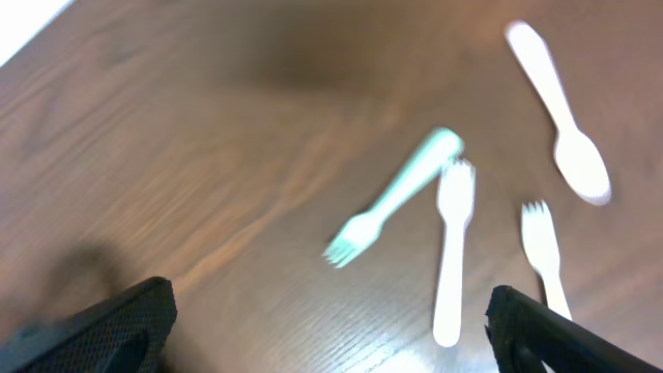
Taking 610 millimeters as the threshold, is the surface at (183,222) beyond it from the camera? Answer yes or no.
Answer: no
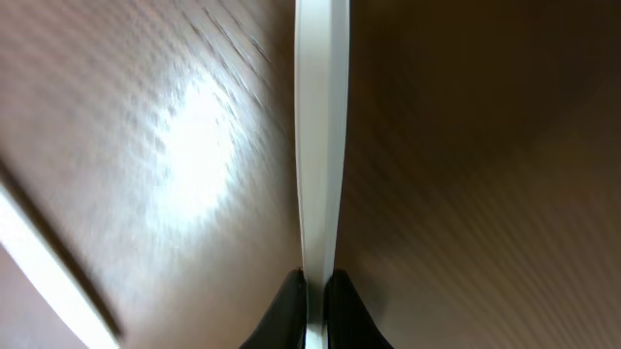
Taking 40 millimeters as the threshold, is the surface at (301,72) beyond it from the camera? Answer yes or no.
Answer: yes
